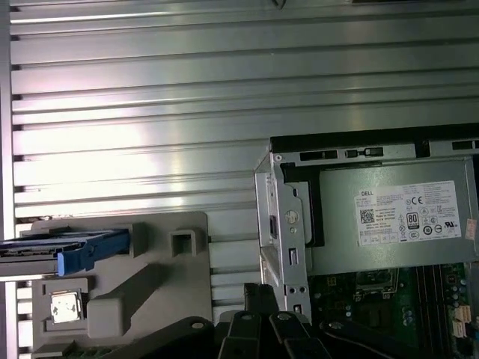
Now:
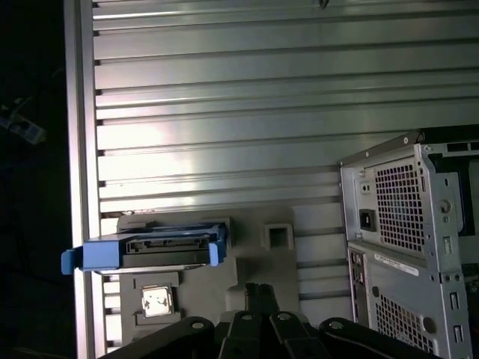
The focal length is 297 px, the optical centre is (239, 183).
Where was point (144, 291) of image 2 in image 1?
[53, 297]
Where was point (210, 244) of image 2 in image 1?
[58, 254]
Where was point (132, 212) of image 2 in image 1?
[50, 217]
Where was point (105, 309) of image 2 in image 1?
[18, 315]
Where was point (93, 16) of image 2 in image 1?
[12, 21]
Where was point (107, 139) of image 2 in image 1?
[24, 144]
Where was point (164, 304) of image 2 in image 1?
[72, 310]
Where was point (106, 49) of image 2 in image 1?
[24, 54]
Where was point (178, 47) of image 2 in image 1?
[96, 52]
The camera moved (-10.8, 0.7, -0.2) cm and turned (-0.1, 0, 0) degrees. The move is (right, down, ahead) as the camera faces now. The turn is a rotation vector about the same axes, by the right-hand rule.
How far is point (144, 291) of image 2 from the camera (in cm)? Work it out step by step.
Match in image 1: (53, 297)
Lens distortion: small
Without the rotation = (53, 297) rotated by (0.1, 0, 0) degrees = (53, 296)
Parallax in x = 53 - 144 = -91 px
Pixels from centre = 53 - 239 = -186 px
Depth = (focal length · move right - pixels from centre · move ahead) / parallax = (297 · (-10.8) - (-186) · (-0.2)) / (-91) = (-3207.6 - 37.2) / (-91) = -3244.8 / (-91) = 35.7 cm
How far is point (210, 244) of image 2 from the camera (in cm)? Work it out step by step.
Match in image 1: (58, 254)
Lens distortion: small
Without the rotation = (58, 254) rotated by (0.1, 0, 0) degrees = (58, 253)
Parallax in x = 58 - 210 = -152 px
Pixels from centre = 58 - 239 = -181 px
Depth = (focal length · move right - pixels from centre · move ahead) / parallax = (297 · (-10.8) - (-181) · (-0.2)) / (-152) = (-3207.6 - 36.2) / (-152) = -3243.8 / (-152) = 21.3 cm
